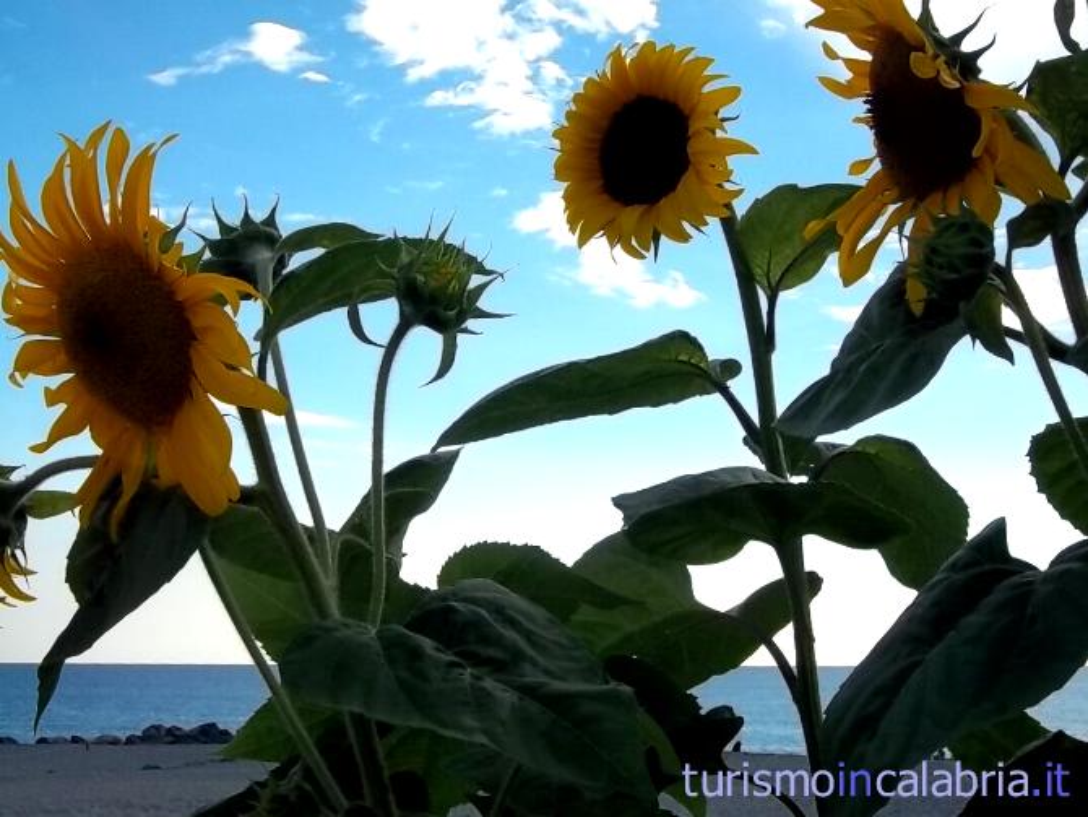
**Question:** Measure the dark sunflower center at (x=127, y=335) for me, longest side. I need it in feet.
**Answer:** 0.4

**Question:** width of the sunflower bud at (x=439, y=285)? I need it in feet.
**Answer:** 0.2

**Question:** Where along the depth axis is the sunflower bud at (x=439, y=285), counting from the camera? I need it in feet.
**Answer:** 4.0

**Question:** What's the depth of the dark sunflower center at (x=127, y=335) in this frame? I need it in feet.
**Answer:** 4.1

